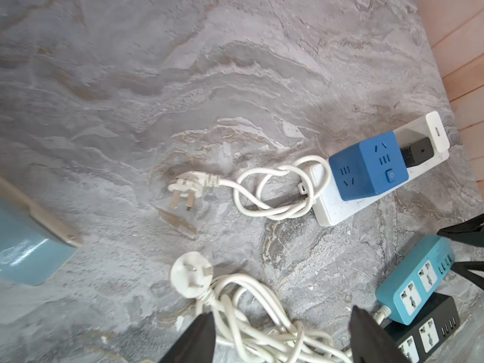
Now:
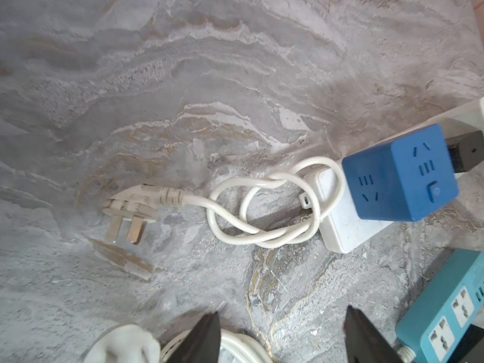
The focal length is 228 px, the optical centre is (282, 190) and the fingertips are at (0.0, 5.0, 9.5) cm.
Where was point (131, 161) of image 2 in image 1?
[182, 156]
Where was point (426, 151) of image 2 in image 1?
[383, 148]
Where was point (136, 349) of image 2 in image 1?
[200, 266]
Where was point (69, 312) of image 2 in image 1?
[143, 256]
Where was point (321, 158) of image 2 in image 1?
[314, 156]
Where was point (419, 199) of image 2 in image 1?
[380, 180]
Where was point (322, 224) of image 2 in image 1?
[315, 205]
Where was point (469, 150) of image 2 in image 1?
[419, 150]
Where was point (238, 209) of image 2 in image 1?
[254, 192]
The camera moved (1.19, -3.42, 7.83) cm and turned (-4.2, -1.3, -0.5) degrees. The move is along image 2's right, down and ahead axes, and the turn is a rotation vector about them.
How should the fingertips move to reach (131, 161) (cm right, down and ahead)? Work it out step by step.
Match in image 1: (182, 156)
Lens distortion: small
Without the rotation = (182, 156) rotated by (4.2, 1.3, 0.5) degrees = (187, 138)
Parallax in x = 187 − 131 = 56 px
Pixels from centre = 187 − 282 = -95 px
Depth = (focal length × move right − pixels from centre × move ahead) ÷ parallax = (228 × 1.19 − (-95) × 7.83) ÷ 56 = (271.32 − (-743.85)) ÷ 56 = 1015.17 ÷ 56 = 18.1 cm
Right of the camera = (x − centre x) × depth ÷ focal length = (131 − 282) × 18.1 ÷ 228 = -12.0 cm
Down from the camera = (y − centre y) × depth ÷ focal length = (161 − 190) × 18.1 ÷ 228 = -2.3 cm
From the fingertips = (right, down, depth) − fingertips = (-12.0, -2.3, 18.1) − (0.0, 5.0, 9.5) = (-12.0, -7.3, 8.6) cm
If I closed now, would that point be between the fingertips? no
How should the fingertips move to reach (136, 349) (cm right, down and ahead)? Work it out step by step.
Match in image 1: (200, 266)
Lens distortion: small
Without the rotation = (200, 266) rotated by (4.2, 1.3, 0.5) degrees = (207, 247)
Parallax in y = 247 − 349 = -102 px
Pixels from centre = 247 − 190 = 57 px
Depth = (focal length × move down − pixels from centre × move ahead) ÷ parallax = (228 × (-3.42) − 57 × 7.83) ÷ (-102) = (-779.76 − 446.31) ÷ (-102) = -1226.07 ÷ (-102) = 12.0 cm
Right of the camera ≈ -7.7 cm
Down from the camera ≈ 7.8 cm
From the fingertips = (right, down, depth) − fingertips = (-7.7, 7.8, 12.0) − (0.0, 5.0, 9.5) = (-7.7, 2.8, 2.5) cm
If I closed now, would that point be between the fingertips? no
